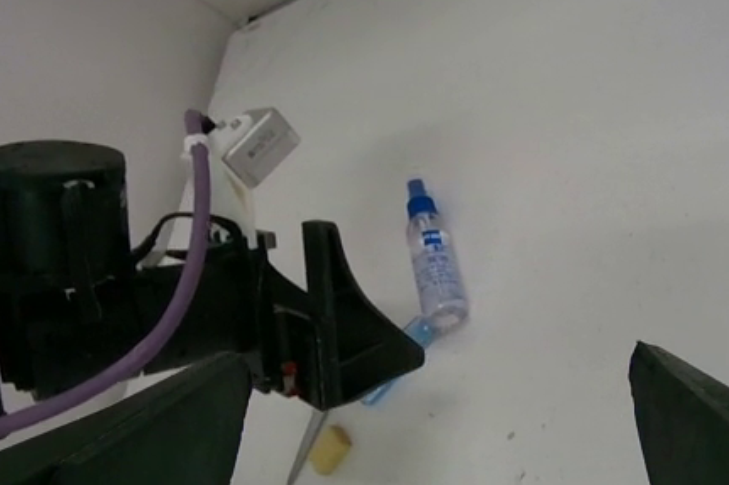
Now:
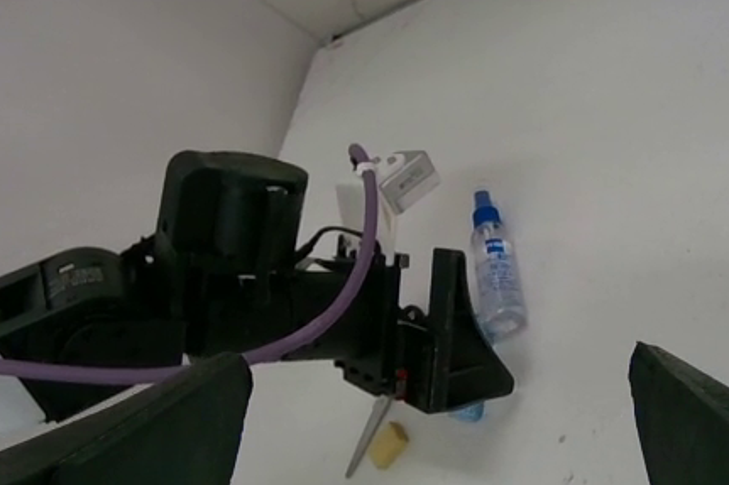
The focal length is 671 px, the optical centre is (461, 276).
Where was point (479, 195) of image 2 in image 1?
[413, 184]
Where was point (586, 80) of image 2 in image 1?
[517, 61]
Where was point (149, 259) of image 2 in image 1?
moved
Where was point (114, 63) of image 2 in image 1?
[3, 50]
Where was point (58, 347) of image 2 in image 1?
moved
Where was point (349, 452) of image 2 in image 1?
[289, 458]
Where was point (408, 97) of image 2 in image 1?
[332, 81]
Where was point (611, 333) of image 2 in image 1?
[556, 324]
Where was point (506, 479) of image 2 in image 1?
[456, 479]
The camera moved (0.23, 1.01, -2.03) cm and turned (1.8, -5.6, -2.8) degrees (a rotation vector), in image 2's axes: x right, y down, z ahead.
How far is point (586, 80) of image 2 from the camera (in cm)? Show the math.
Match in image 1: (517, 61)
Lens distortion: small
Without the rotation = (517, 61) rotated by (-1.8, 5.6, 2.8) degrees = (593, 86)
Shift in x = 593 - 586 = 7 px, too small to triangulate
Depth ≈ 55.6 cm
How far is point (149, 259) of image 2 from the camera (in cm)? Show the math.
Match in image 1: it moved, so can't triangulate
Depth ≈ 35.9 cm
